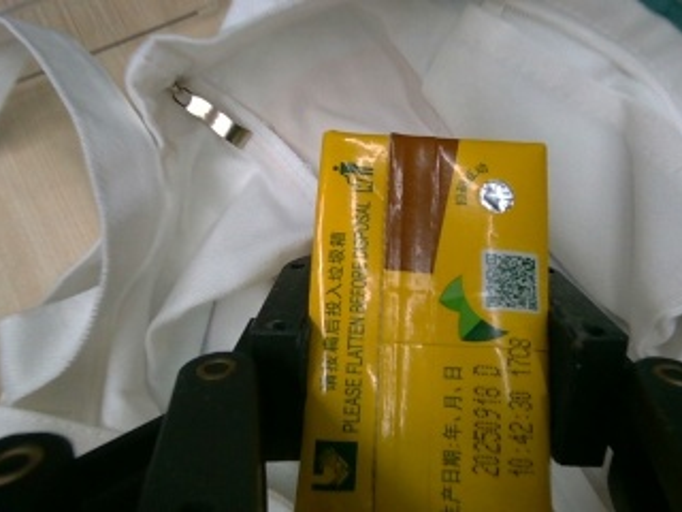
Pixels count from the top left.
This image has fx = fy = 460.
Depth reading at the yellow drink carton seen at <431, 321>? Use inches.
roughly 3.0 inches

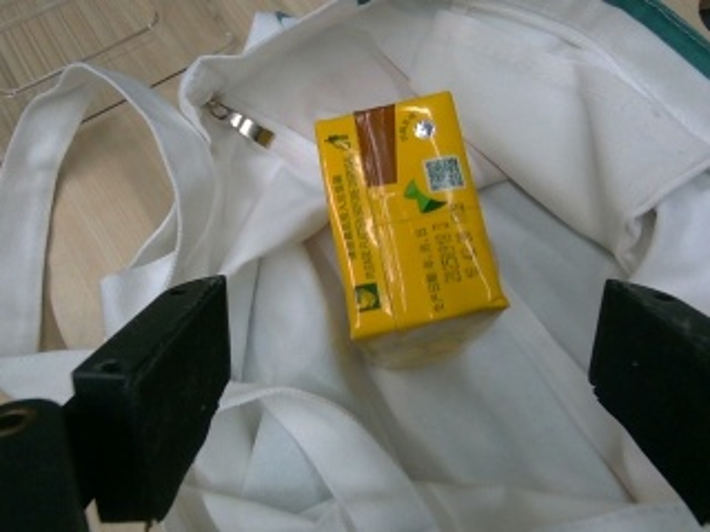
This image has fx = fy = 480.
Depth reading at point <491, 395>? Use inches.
roughly 8.4 inches

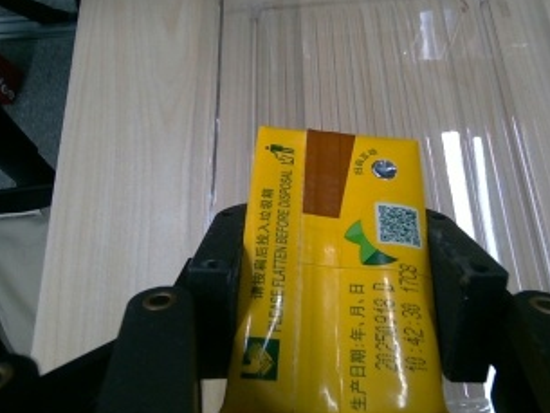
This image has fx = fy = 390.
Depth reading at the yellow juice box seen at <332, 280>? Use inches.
roughly 3.1 inches

